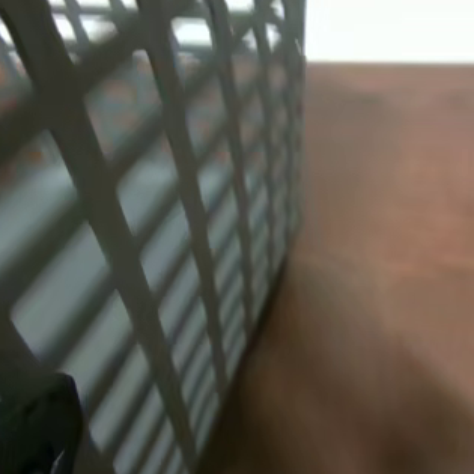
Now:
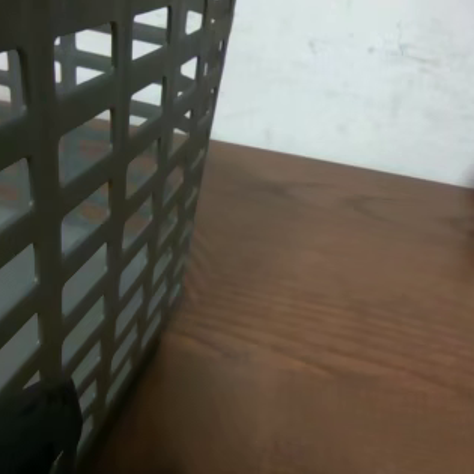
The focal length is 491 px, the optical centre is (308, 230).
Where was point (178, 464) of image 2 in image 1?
[318, 360]
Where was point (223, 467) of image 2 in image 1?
[356, 360]
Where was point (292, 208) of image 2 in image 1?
[390, 118]
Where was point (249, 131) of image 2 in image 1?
[336, 45]
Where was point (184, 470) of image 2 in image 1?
[323, 365]
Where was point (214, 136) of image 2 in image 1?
[303, 56]
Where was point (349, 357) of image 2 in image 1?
[460, 257]
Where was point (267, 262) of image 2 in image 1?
[371, 176]
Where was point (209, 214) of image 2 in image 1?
[311, 137]
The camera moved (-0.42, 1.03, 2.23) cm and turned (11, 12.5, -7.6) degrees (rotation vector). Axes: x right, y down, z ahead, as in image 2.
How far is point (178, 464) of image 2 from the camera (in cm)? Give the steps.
Same point in image 1: (318, 360)
Lens distortion: small
With the camera's turn undone = (318, 360) rotated by (-11, -12.5, 7.6) degrees = (180, 465)
Shift in x = 180 − 178 = 2 px, too small to triangulate
Depth ≈ 25.2 cm
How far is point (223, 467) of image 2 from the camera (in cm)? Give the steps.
Same point in image 1: (356, 360)
Lens distortion: small
With the camera's turn undone = (356, 360) rotated by (-11, -12.5, 7.6) degrees = (222, 467)
Shift in x = 222 − 223 = -1 px, too small to triangulate
Depth ≈ 25.4 cm
